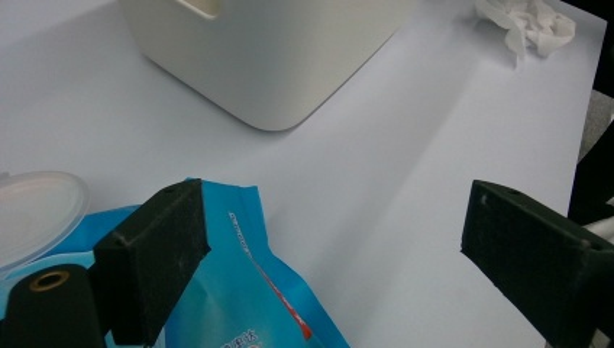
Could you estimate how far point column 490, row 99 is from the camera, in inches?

12.0 in or so.

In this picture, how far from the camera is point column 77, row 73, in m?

Maybe 0.251 m.

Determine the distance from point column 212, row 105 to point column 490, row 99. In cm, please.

The distance is about 26.0 cm.

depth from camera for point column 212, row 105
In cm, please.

The camera is 25.2 cm from point column 212, row 105.

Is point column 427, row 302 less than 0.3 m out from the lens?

yep

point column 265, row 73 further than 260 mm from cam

nope

